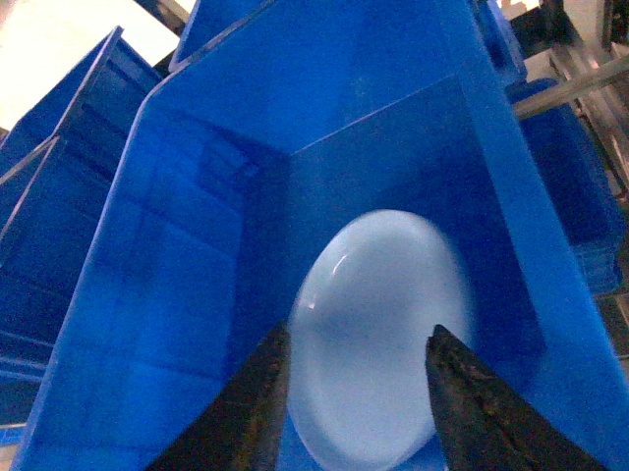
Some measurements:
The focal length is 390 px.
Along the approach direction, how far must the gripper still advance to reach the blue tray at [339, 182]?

I'd say 33.8 cm.

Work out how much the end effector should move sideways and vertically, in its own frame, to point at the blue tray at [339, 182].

You'd move 0.5 cm right and 8.9 cm down.

